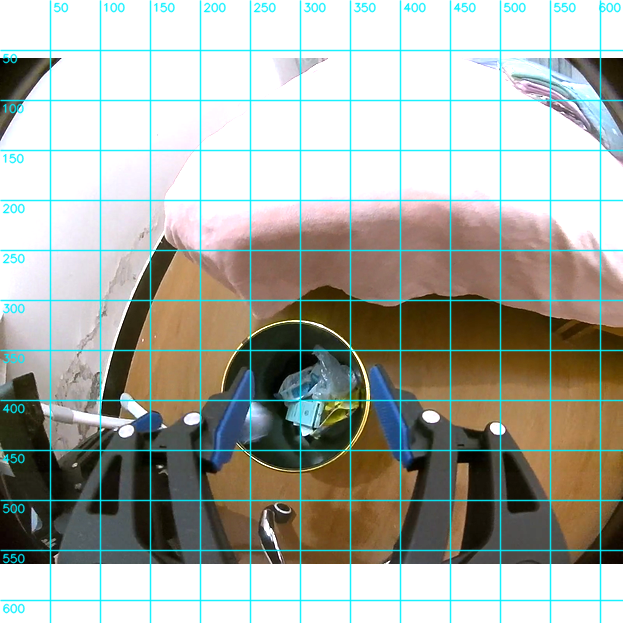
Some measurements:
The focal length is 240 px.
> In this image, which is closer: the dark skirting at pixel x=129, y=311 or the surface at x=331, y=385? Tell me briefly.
The surface at x=331, y=385, it seems.
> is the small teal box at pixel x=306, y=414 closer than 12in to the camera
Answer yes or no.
No
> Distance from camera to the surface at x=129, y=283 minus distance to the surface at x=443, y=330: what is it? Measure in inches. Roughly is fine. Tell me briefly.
I'd say 9in.
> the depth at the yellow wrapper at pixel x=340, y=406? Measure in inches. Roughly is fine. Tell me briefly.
Looks like 20in.
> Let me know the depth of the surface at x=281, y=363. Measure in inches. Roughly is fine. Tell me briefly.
22in or so.
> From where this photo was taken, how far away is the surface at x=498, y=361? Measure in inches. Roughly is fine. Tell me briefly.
Roughly 20in from the viewpoint.
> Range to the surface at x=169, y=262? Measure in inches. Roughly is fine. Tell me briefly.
Maybe 39in.
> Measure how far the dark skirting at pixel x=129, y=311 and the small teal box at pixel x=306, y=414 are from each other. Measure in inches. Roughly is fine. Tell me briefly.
Close to 34in.
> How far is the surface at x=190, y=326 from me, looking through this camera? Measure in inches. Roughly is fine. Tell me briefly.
Roughly 32in.
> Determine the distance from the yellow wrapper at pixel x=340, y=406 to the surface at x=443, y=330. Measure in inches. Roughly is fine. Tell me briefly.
Just about 14in.
